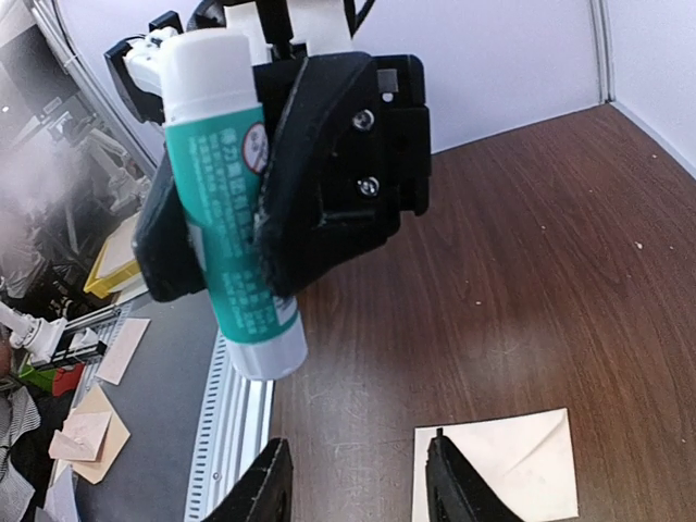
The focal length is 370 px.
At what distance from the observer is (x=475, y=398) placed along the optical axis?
14.23 inches

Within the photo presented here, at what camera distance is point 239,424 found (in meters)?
0.452

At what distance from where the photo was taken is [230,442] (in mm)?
437

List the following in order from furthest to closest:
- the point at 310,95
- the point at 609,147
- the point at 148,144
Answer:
the point at 148,144
the point at 609,147
the point at 310,95

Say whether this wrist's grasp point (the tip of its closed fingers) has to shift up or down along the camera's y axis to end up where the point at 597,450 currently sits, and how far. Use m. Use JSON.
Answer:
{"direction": "down", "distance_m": 0.130}

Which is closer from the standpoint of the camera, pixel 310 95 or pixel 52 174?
pixel 310 95

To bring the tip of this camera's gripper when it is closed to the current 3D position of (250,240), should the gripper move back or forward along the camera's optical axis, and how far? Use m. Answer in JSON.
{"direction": "back", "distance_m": 0.024}

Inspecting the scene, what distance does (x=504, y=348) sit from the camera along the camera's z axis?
1.269 feet

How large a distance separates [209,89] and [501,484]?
376 millimetres

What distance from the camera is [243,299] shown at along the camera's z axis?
72 millimetres

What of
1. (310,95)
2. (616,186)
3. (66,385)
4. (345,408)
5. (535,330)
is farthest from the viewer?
(66,385)

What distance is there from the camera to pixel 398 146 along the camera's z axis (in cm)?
12.9

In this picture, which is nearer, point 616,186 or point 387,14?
point 616,186

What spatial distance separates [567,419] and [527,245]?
24.3 centimetres

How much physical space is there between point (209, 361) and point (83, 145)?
1204mm

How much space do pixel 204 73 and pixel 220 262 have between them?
0.116 ft

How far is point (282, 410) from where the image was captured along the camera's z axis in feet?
1.467

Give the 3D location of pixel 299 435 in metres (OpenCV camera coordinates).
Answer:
(-0.066, 0.216, 0.413)

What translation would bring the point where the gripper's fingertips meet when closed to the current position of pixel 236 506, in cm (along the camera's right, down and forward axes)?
(-2.5, -0.6, -3.3)

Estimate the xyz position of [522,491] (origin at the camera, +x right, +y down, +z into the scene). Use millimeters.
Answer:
(159, 219, 275)

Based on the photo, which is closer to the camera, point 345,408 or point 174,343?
point 345,408

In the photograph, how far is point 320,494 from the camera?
13.84 inches

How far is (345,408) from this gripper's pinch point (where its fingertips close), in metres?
0.348

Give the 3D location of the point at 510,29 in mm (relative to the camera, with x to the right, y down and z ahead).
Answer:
(299, -435, 566)

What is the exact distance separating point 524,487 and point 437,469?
293 mm

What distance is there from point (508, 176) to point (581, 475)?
464 mm

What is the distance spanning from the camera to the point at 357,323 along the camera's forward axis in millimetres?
497
